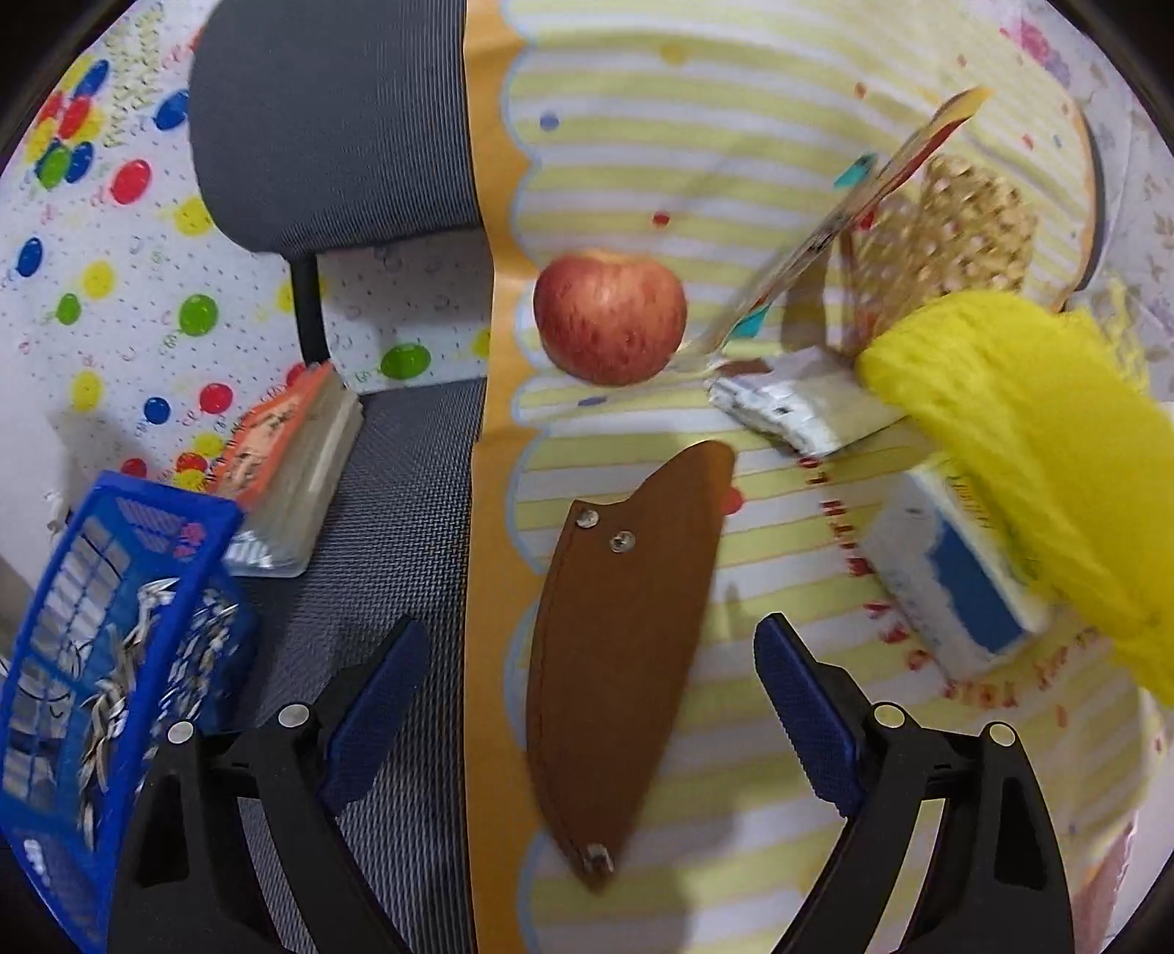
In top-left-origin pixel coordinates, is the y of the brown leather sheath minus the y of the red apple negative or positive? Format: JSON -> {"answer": "positive"}
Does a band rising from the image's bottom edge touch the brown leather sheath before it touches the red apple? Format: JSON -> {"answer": "yes"}
